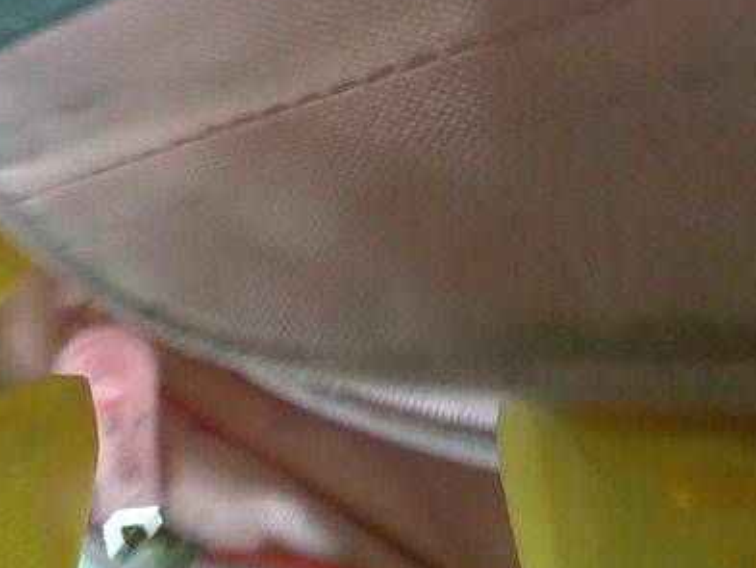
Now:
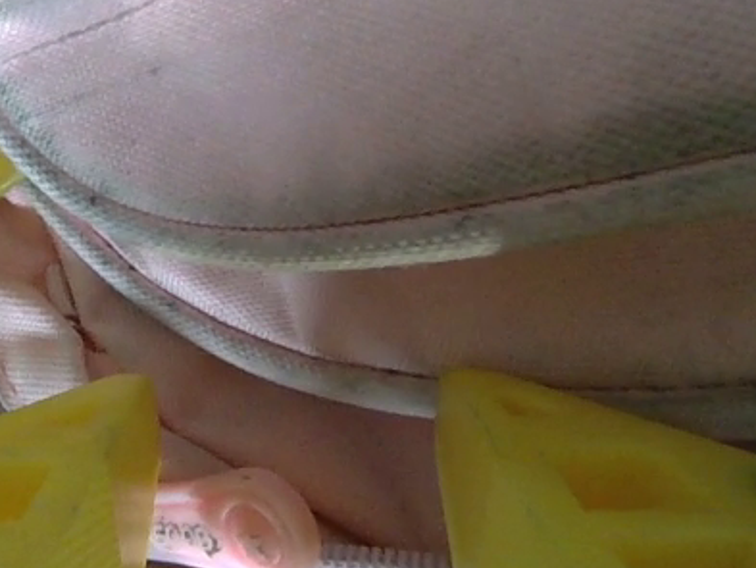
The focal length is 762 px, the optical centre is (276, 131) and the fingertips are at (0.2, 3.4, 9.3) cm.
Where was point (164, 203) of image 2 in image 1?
[217, 321]
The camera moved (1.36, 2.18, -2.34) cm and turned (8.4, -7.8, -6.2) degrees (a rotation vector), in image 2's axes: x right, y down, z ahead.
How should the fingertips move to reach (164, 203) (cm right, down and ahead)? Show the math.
Match in image 1: (217, 321)
Lens distortion: small
Without the rotation = (217, 321) rotated by (-8.4, 7.8, 6.2) degrees = (293, 442)
Parallax in y = 442 - 203 = 239 px
Pixels from centre = 442 - 131 = 311 px
Depth = (focal length * move down - pixels from centre * move ahead) / parallax = (762 * 2.18 - 311 * (-2.34)) / 239 = (1661.16 - (-727.74)) / 239 = 2388.9 / 239 = 10.0 cm
Right of the camera = (x - centre x) * depth / focal length = (164 - 276) * 10.0 / 762 = -1.5 cm
Down from the camera = (y - centre y) * depth / focal length = (203 - 131) * 10.0 / 762 = 0.9 cm
Offset = (right, down, depth) - fingertips = (-1.5, 0.9, 10.0) - (0.2, 3.4, 9.3) = (-1.7, -2.5, 0.7) cm
Between the fingers? no
